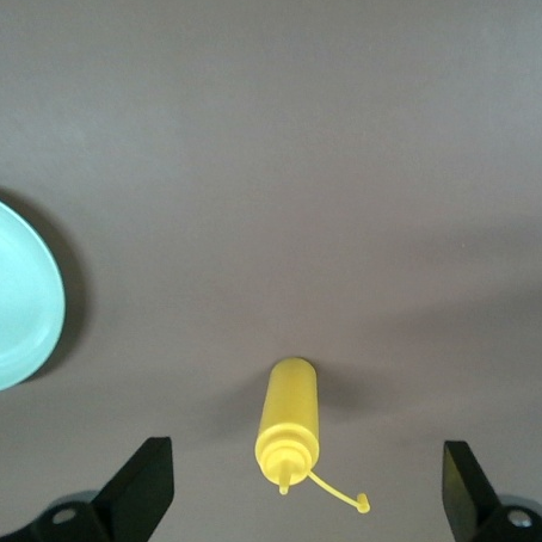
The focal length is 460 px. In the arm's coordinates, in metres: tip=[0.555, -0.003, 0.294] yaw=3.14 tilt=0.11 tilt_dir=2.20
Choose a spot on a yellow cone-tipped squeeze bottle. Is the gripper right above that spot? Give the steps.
Yellow cone-tipped squeeze bottle: pixel (287, 448)
Where the gripper would land: (308, 283)
Gap right in the image: about -0.019 m
Gap up in the image: about -0.091 m
Image right, in the arm's axes = (cos(yaw), sin(yaw)) = (cos(3.14), sin(3.14)) = (-1.000, 0.002)
Image up, in the arm's axes = (-sin(yaw), cos(yaw)) = (-0.002, -1.000)
Move = gap right * image right + gap up * image up = -0.019 * (-1.000, 0.002) + (-0.091) * (-0.002, -1.000) = (0.019, 0.091) m
Goal = tip + move = (0.555, -0.003) + (0.019, 0.091) = (0.574, 0.088) m
Length of the move = sqrt(0.019^2 + 0.091^2) = 0.093 m
Lined up (within 0.02 m)? 0.093 >= 0.02, so no
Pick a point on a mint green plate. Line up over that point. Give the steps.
Mint green plate: pixel (11, 299)
Where the gripper would land: (308, 283)
Gap right in the image: about -0.279 m
Gap up in the image: about -0.005 m
Image right, in the arm's axes = (cos(yaw), sin(yaw)) = (cos(3.14), sin(3.14)) = (-1.000, 0.002)
Image up, in the arm's axes = (-sin(yaw), cos(yaw)) = (-0.002, -1.000)
Move = gap right * image right + gap up * image up = -0.279 * (-1.000, 0.002) + (-0.005) * (-0.002, -1.000) = (0.279, 0.004) m
Goal = tip + move = (0.555, -0.003) + (0.279, 0.004) = (0.834, 0.001) m
Length of the move = sqrt(0.279^2 + 0.004^2) = 0.279 m
Lined up before moving (within 0.02 m)? 0.279 >= 0.02, so no
